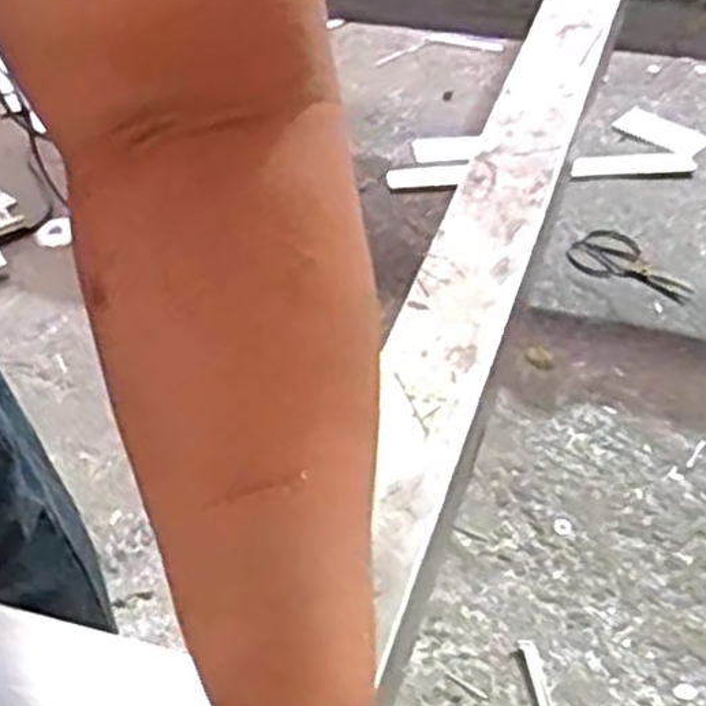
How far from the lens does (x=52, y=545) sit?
62.6cm

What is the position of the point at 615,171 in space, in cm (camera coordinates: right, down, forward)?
(45.4, -30.9, 173.4)

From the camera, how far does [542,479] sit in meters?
1.151

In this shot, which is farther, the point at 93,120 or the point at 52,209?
the point at 52,209

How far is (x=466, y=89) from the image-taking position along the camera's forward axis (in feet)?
6.016

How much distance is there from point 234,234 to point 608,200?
1.407m

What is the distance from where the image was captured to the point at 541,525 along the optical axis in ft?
3.623

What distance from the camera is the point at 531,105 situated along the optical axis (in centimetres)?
92.9

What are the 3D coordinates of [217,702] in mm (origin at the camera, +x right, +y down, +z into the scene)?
(-44, 114, 296)

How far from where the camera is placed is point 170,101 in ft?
0.892

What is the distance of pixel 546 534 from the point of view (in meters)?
1.095

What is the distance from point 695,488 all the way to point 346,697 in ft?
3.170

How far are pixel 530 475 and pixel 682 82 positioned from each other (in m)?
1.073

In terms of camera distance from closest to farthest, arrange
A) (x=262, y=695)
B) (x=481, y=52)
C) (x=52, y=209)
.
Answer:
(x=262, y=695)
(x=52, y=209)
(x=481, y=52)

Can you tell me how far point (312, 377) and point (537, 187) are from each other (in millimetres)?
595

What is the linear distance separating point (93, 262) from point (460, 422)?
0.387 m

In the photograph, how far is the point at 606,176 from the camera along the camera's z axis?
1.675 meters

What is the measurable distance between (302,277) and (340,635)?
0.109 m

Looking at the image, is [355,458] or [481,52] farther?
[481,52]

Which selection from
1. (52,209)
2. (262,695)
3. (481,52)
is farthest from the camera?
(481,52)

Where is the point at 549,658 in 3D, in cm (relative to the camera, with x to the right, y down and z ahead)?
(20.7, 32.3, 98.2)

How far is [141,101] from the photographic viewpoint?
0.271 meters
